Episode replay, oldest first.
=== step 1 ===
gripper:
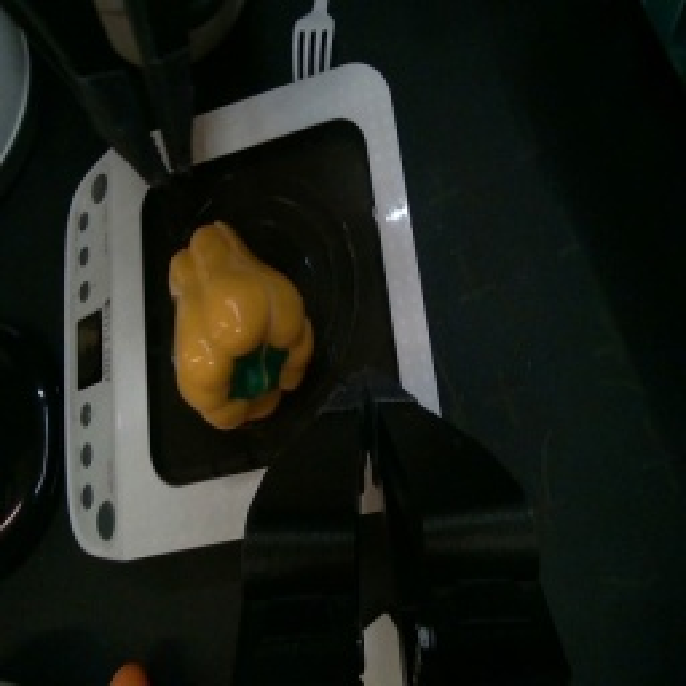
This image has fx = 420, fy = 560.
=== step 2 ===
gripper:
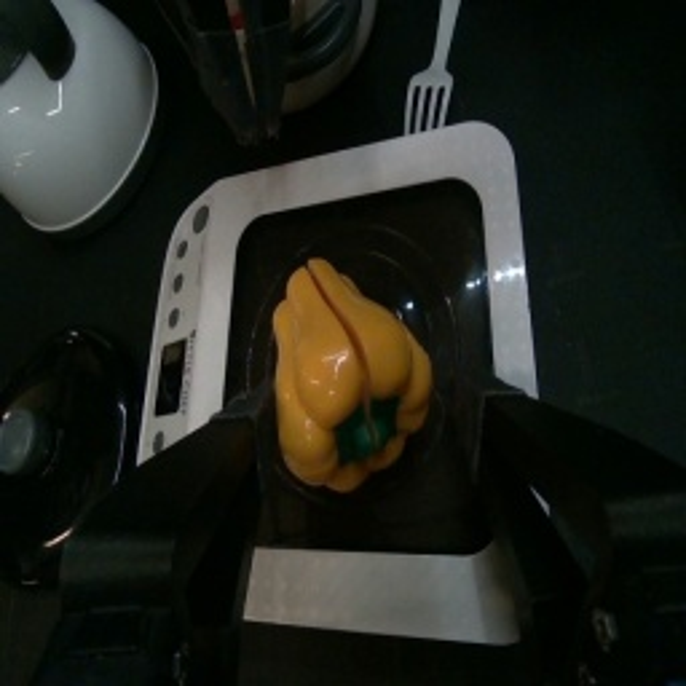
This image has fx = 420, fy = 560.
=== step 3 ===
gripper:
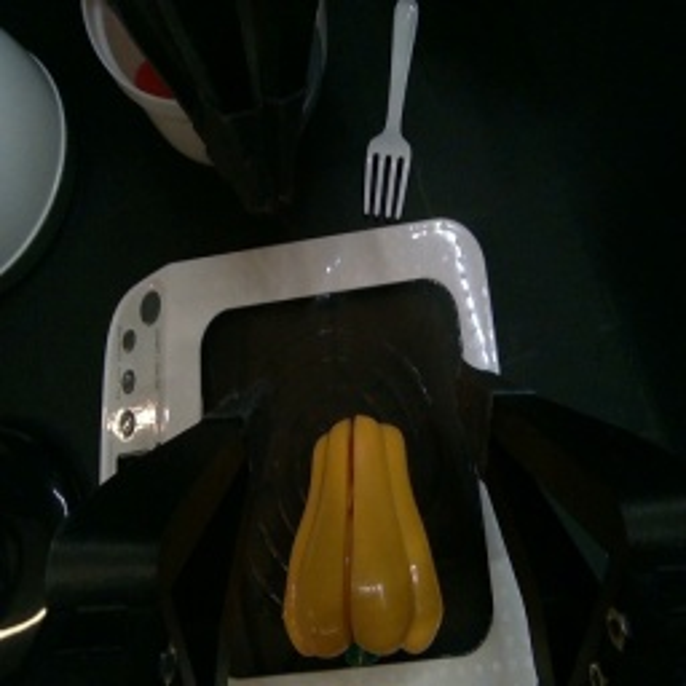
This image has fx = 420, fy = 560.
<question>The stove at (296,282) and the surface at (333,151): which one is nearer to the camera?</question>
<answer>The stove at (296,282)</answer>
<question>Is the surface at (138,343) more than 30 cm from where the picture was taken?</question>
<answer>Nope</answer>
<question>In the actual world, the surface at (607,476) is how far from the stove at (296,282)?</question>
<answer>13.8 cm</answer>
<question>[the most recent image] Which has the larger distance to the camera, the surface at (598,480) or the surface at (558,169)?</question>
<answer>The surface at (558,169)</answer>
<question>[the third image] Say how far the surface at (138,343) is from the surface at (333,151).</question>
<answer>12.9 cm</answer>
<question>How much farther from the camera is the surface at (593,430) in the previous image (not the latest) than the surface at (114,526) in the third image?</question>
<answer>2.2 cm</answer>
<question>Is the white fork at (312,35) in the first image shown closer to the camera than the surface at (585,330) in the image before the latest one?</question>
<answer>Nope</answer>
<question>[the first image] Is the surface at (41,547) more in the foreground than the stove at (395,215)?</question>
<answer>Nope</answer>
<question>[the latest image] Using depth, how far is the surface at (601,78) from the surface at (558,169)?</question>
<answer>5.3 cm</answer>
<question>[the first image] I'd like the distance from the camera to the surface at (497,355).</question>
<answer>19.9 cm</answer>
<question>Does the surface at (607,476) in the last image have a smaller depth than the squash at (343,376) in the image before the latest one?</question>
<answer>Yep</answer>
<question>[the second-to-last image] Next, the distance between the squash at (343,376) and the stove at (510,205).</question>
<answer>9.4 cm</answer>
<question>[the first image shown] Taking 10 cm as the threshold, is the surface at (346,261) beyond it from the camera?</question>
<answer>Yep</answer>
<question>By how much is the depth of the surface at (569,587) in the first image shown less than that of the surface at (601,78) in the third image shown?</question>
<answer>6.3 cm</answer>
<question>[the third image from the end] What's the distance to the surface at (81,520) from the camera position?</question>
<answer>19.4 cm</answer>
